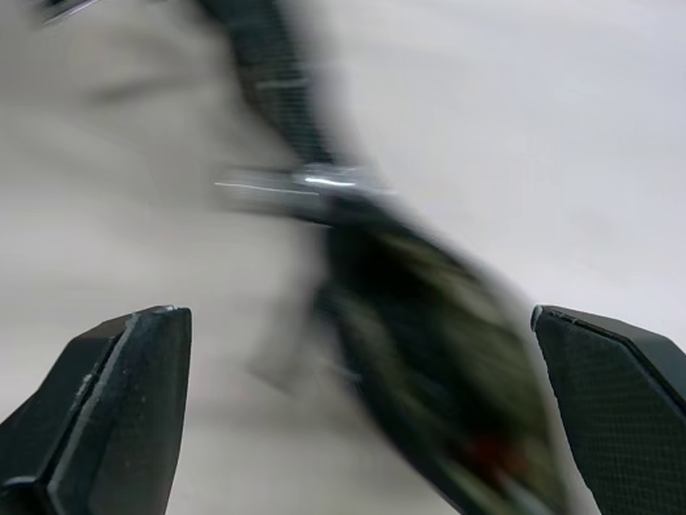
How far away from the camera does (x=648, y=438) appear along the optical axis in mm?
72

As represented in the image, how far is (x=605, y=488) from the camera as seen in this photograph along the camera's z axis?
8.2 cm

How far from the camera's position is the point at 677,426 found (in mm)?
67

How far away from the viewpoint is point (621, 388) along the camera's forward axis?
78 millimetres

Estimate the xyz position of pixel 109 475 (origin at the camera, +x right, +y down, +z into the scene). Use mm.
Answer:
(-29, 27, 61)

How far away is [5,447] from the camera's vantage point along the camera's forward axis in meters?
0.056

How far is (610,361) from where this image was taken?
0.266ft

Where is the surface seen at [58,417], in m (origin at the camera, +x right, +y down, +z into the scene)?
(-0.034, 0.019, 0.058)

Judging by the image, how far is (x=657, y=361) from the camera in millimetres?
75

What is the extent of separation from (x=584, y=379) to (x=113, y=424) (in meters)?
0.075

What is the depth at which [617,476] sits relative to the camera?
7.9 cm

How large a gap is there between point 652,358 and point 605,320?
0.048 feet

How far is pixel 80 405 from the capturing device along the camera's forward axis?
0.197 ft

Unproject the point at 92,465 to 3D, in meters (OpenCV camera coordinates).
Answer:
(-0.029, 0.024, 0.058)
